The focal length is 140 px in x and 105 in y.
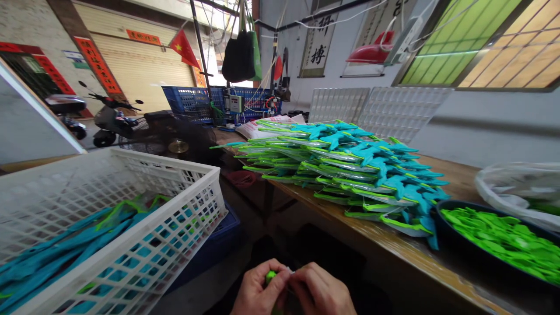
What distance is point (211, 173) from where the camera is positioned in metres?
0.529

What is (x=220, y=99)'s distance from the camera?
4.656 ft

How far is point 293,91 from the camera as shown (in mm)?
2731

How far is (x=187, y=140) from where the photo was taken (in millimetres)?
1719

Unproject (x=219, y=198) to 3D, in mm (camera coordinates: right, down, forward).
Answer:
(-261, 257, 659)

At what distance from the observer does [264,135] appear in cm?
107.1

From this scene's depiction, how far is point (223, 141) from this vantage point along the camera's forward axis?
1.129 metres

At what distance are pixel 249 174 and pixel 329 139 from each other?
1239 mm

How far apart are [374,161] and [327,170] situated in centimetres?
17.8

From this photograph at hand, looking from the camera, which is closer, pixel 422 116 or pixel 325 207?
pixel 325 207

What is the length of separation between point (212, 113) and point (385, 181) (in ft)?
5.259

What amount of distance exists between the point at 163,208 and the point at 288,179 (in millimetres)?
435

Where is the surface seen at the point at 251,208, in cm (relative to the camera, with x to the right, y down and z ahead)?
(-20.4, 61.4, 127.6)

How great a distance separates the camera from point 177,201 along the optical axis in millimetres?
407

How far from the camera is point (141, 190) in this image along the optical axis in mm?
927

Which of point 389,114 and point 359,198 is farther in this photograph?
point 389,114

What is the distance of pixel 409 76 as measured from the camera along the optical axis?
1602mm

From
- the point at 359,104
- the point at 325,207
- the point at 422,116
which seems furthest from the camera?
the point at 359,104

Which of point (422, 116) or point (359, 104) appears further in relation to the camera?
point (359, 104)

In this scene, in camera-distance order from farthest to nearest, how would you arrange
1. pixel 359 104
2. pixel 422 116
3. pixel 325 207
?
pixel 359 104, pixel 422 116, pixel 325 207

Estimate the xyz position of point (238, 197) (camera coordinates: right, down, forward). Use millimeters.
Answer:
(-354, 526, 1380)

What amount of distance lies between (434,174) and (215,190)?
3.172ft

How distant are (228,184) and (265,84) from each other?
153.6cm
